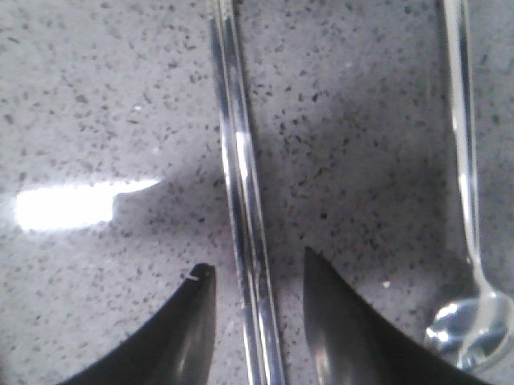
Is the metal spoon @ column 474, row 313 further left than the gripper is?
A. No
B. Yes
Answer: A
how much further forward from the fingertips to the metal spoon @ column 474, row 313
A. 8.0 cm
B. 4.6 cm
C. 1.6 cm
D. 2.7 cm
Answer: D
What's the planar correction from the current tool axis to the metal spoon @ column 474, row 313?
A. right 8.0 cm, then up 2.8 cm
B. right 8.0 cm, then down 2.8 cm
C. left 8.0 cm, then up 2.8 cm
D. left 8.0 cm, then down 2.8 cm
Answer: B
